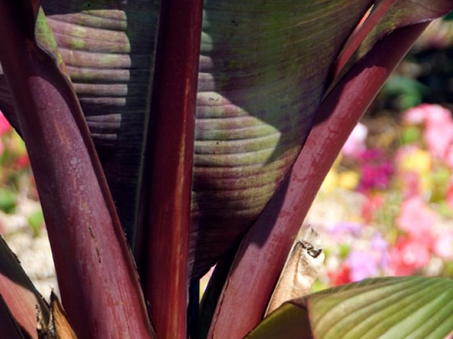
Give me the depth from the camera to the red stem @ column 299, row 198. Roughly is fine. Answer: Roughly 130 cm
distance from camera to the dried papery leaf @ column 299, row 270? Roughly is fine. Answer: Roughly 129 cm
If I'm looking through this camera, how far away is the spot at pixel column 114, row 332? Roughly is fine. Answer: Roughly 121 cm
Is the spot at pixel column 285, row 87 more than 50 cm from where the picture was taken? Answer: Yes
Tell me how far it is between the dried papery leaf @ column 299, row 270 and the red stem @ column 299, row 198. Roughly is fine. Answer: Roughly 6 cm
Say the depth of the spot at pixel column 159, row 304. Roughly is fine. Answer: Roughly 125 cm
